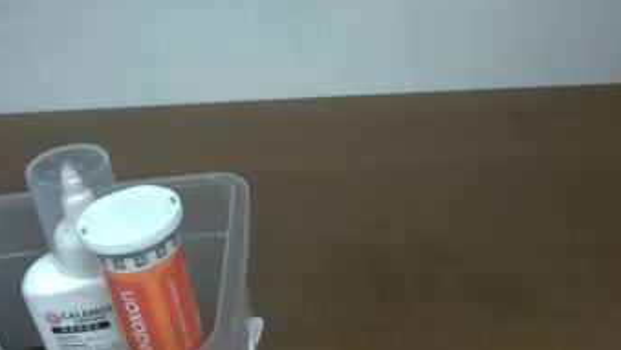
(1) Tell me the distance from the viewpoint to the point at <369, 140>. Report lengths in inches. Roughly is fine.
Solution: About 21 in
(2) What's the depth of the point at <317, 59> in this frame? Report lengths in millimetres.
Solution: About 609 mm
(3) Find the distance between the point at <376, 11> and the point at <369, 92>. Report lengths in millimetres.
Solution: About 86 mm
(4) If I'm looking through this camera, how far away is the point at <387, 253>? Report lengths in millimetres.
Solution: About 397 mm
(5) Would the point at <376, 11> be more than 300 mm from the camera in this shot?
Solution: Yes
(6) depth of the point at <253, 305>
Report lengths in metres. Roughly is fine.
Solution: About 0.37 m
